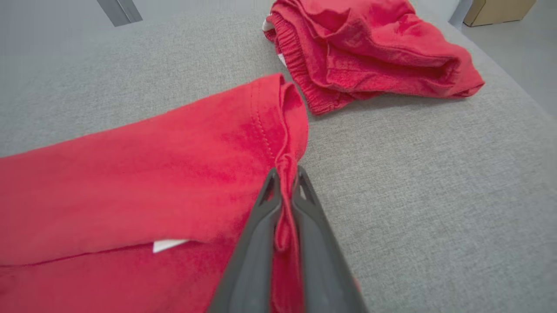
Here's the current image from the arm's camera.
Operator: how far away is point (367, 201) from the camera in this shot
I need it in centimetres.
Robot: 14.1 centimetres
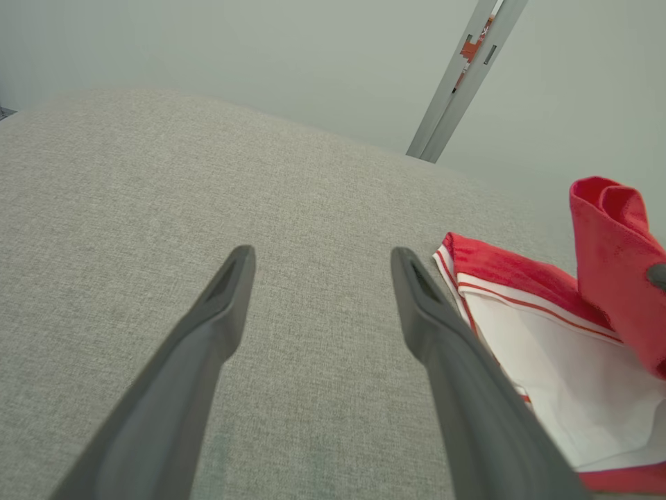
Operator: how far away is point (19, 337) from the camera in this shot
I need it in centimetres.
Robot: 15.8 centimetres
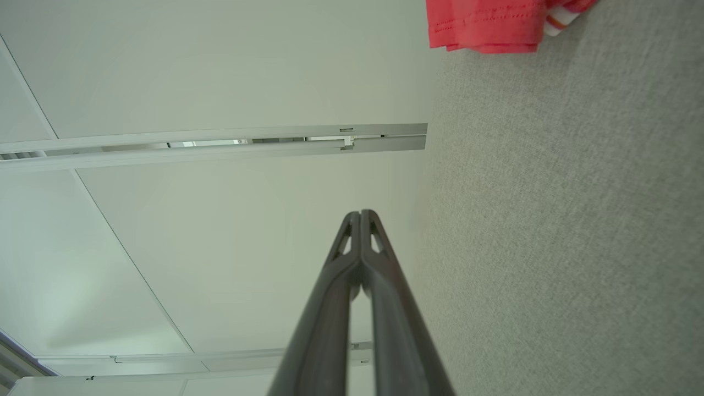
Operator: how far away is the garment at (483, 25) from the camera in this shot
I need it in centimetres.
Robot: 15.1 centimetres
